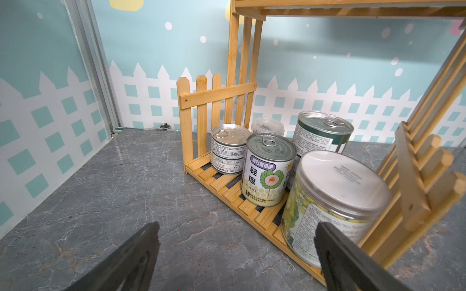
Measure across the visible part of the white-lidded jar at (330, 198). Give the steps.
Real span ≈ 12.4 cm
Edges: (291, 248), (359, 162)
Span in the image = √((359 - 291)² + (248 - 162)²) = 110 px
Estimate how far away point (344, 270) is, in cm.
7.2
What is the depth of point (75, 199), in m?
0.252
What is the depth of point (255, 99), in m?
0.477
